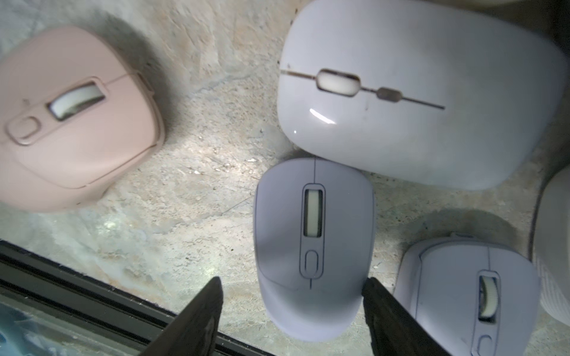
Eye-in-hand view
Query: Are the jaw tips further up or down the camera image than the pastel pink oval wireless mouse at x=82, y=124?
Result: Down.
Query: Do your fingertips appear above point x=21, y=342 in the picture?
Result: Yes.
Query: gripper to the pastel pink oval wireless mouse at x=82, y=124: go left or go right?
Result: Left.
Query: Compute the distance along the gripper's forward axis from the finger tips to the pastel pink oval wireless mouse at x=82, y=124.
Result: Around 0.021 meters.
